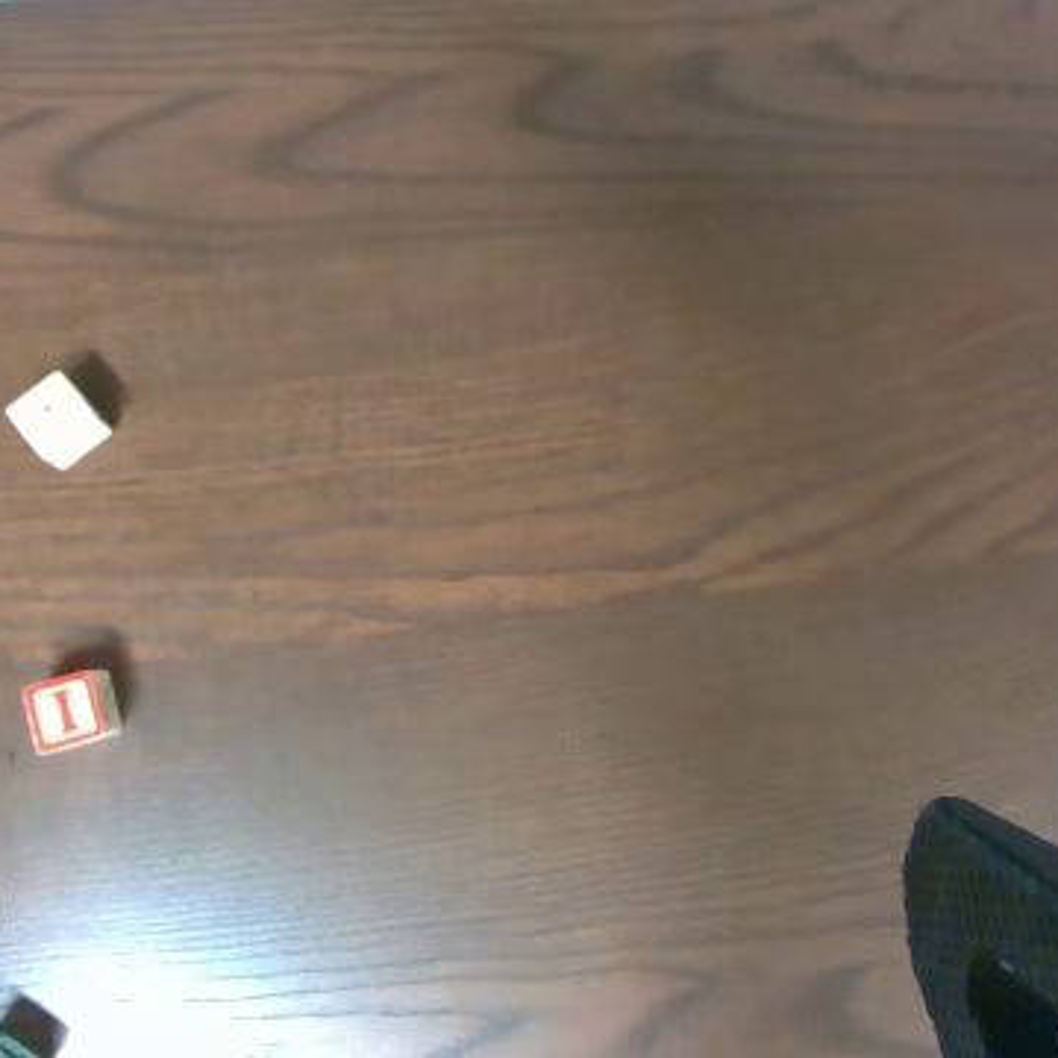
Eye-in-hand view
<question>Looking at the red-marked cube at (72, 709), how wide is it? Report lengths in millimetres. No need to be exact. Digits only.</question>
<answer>38</answer>
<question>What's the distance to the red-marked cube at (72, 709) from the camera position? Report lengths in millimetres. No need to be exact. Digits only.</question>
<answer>415</answer>
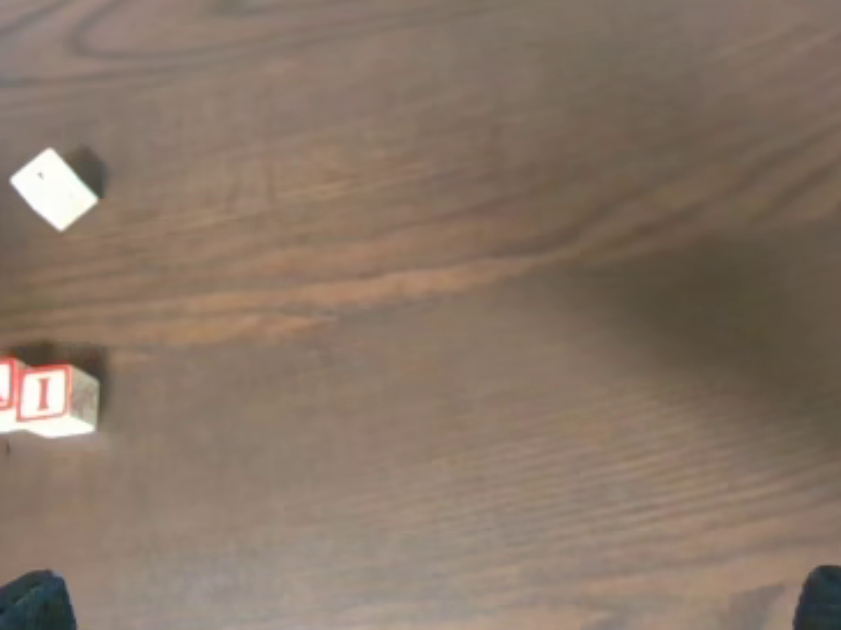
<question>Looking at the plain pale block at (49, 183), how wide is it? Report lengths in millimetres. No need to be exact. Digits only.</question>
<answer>41</answer>
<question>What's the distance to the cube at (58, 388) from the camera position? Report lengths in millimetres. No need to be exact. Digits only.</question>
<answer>391</answer>
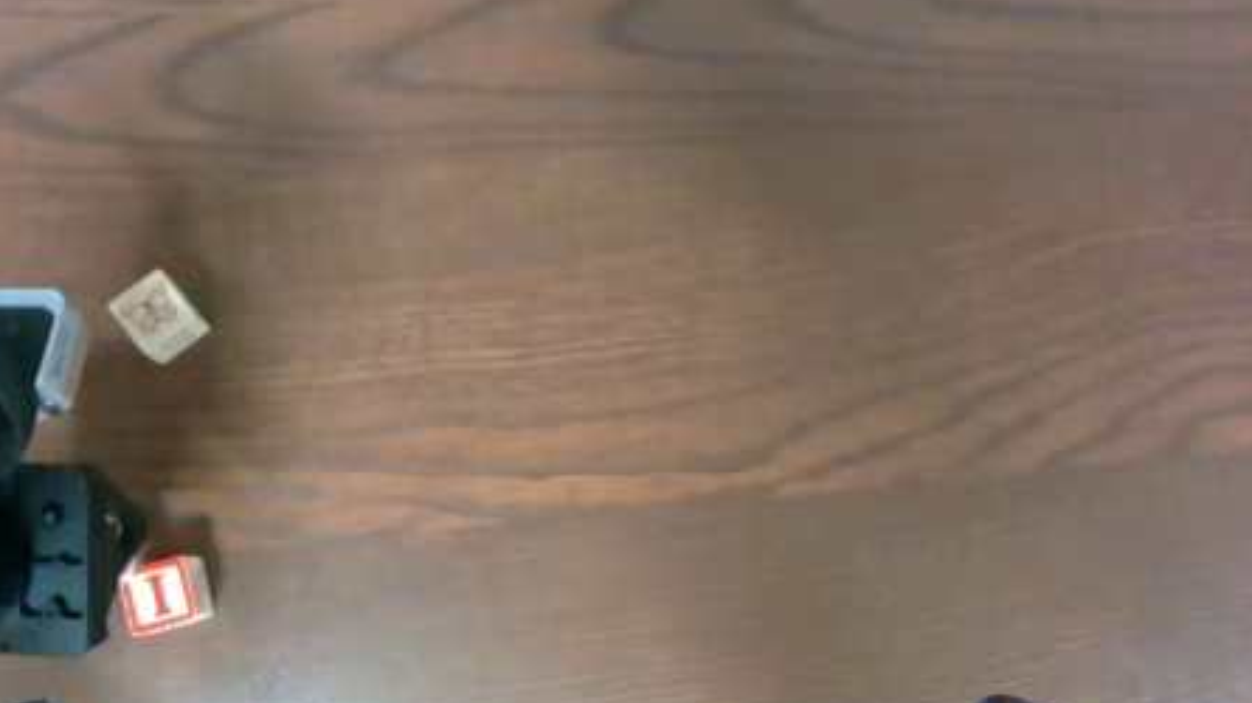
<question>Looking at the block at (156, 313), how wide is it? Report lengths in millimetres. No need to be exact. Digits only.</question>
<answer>32</answer>
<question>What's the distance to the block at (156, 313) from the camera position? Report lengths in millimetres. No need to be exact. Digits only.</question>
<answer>433</answer>
